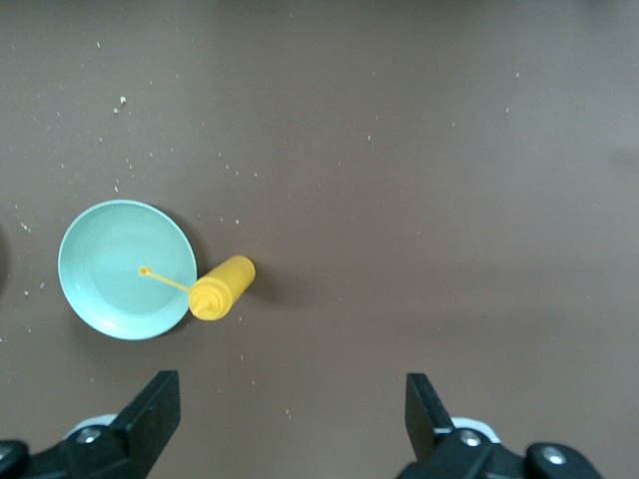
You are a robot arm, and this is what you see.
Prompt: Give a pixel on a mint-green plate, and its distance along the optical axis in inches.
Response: (124, 270), 22.0 inches

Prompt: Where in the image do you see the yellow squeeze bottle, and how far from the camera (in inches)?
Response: (221, 289), 16.3 inches

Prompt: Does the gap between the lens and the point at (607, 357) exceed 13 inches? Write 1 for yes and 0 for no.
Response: 1

